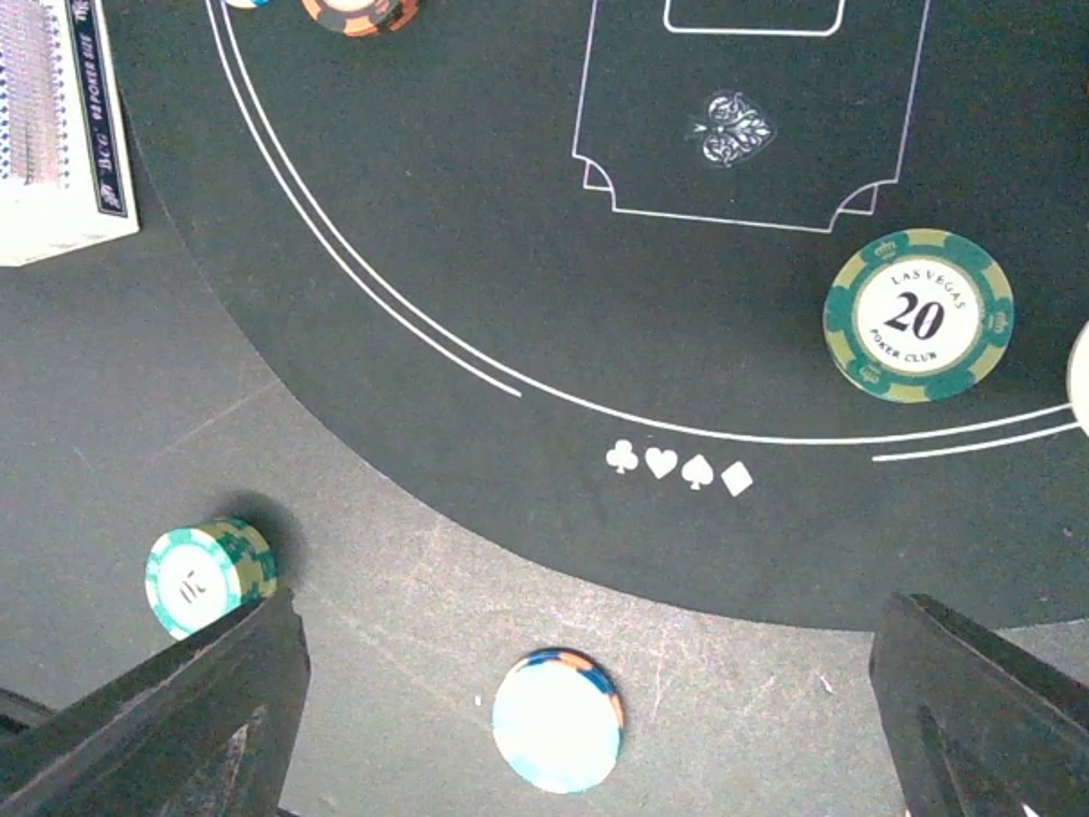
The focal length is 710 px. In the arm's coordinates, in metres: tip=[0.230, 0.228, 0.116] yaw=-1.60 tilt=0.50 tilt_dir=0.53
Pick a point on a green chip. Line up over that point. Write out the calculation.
Green chip: pixel (918, 308)
Spot straight below the gripper: (692, 492)
Error right in the picture: about 0.055 m
Error up in the picture: about 0.049 m
Picture right, in the arm's axes = (cos(yaw), sin(yaw)) = (cos(-1.60), sin(-1.60)) = (-0.029, -1.000)
Picture up, in the arm's axes = (-sin(yaw), cos(yaw)) = (1.000, -0.029)
Move = error right * picture right + error up * picture up = 0.055 * (-0.029, -1.000) + 0.049 * (1.000, -0.029) = (0.047, -0.056) m
Goal = tip + move = (0.230, 0.228) + (0.047, -0.056) = (0.277, 0.172) m
Distance to move = sqrt(0.047^2 + (-0.056)^2) = 0.073 m
Lined up to begin with (within 0.02 m)? 0.073 >= 0.02, so no
